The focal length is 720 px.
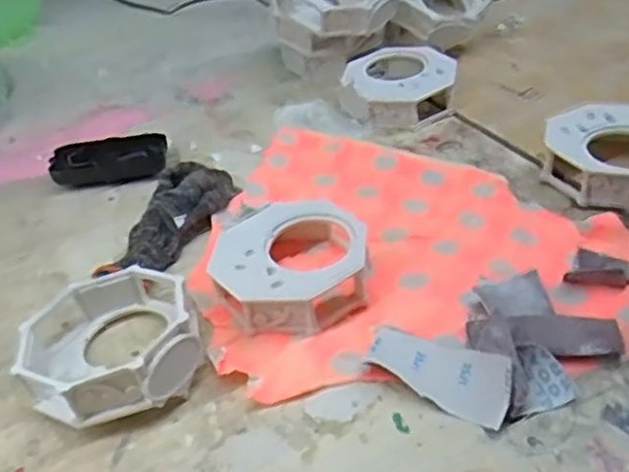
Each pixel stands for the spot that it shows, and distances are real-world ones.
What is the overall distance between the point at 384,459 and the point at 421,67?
0.458m

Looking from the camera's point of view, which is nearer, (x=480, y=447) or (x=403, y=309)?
(x=480, y=447)

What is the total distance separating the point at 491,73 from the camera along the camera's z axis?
31.55 inches

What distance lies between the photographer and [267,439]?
17.57 inches

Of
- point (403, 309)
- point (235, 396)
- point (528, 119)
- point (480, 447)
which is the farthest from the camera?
point (528, 119)

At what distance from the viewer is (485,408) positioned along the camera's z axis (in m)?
0.445

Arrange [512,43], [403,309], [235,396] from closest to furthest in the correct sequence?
[235,396]
[403,309]
[512,43]

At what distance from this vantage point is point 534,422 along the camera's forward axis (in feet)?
1.452

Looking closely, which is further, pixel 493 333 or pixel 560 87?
pixel 560 87

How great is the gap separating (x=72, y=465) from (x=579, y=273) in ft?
1.205

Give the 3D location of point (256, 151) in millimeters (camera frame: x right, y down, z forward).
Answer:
(-57, -84, 714)

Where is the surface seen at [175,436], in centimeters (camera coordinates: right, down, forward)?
(-8.8, 12.6, 45.3)

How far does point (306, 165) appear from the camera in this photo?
2.213 ft

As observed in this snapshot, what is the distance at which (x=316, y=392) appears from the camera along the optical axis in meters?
0.473

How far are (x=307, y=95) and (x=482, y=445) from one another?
0.475 metres

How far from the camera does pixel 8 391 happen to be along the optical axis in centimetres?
49.7

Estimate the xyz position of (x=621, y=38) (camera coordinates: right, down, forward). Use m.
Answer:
(0.354, -0.228, 0.832)

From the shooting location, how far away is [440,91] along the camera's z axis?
722 millimetres

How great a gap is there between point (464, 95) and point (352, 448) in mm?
439

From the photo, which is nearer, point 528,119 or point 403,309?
point 403,309

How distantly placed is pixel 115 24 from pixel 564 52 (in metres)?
0.601

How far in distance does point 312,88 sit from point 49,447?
0.491 m

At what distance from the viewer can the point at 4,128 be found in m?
0.788
